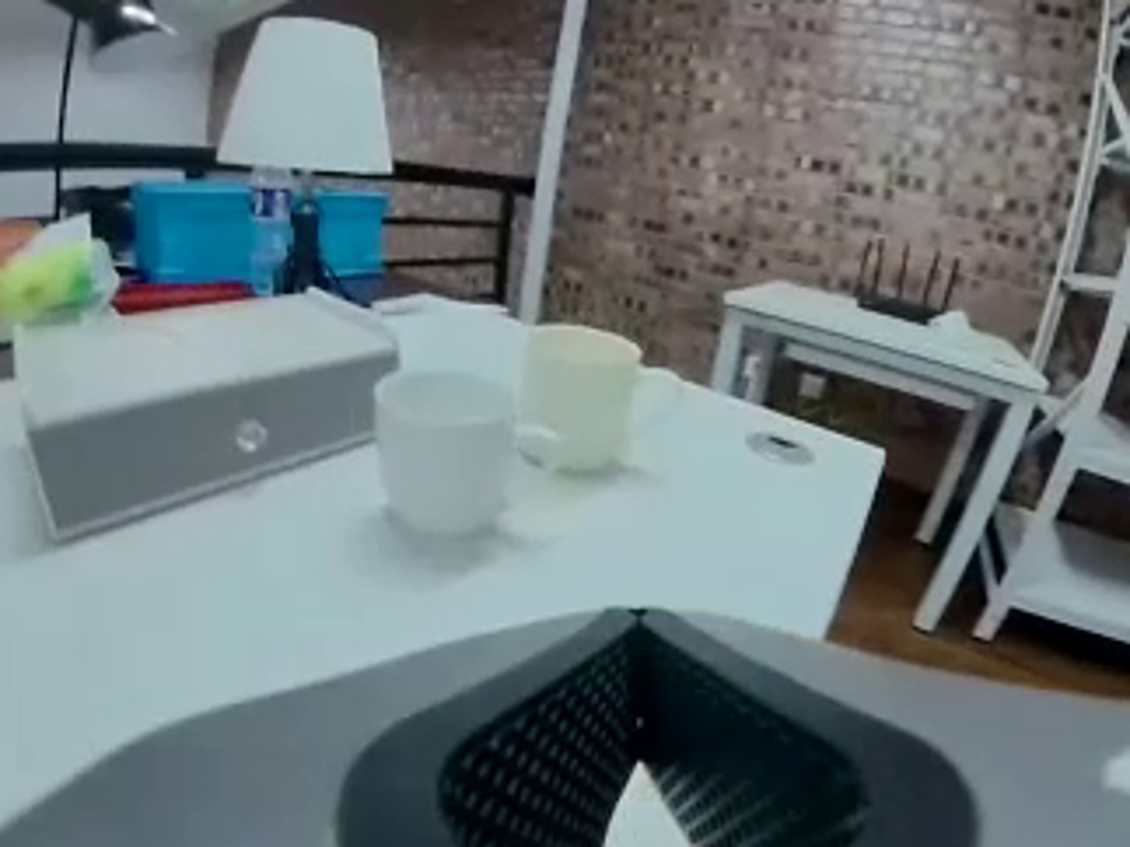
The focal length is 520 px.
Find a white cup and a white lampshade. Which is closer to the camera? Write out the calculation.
White cup: at (582, 383), depth: about 35.5 cm
White lampshade: at (309, 96), depth: about 50.3 cm
Comparison: 35.5 < 50.3
Closer to the camera: white cup
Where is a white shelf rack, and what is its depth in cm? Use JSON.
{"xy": [1058, 561], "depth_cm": 131.3}
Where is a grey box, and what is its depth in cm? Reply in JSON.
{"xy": [169, 407], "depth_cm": 23.4}
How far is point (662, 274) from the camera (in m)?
2.33
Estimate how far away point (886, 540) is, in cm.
166.3
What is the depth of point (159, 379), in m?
0.24
